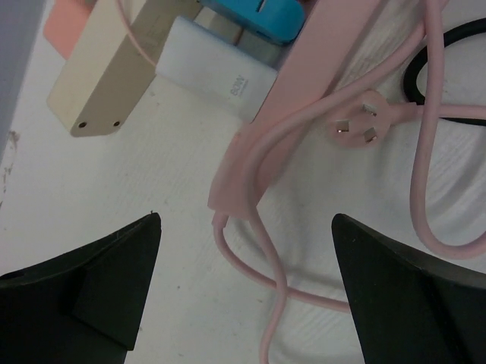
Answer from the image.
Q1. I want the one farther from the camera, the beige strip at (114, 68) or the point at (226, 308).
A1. the point at (226, 308)

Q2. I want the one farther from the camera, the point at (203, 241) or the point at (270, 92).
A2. the point at (203, 241)

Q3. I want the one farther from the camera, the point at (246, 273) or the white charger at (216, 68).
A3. the point at (246, 273)

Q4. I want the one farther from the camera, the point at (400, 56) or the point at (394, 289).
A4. the point at (400, 56)

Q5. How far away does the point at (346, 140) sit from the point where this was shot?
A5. Estimated at 7.1 in.

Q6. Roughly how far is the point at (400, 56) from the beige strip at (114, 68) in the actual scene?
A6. 6.7 in

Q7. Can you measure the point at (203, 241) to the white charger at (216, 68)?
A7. Estimated: 5.7 in.

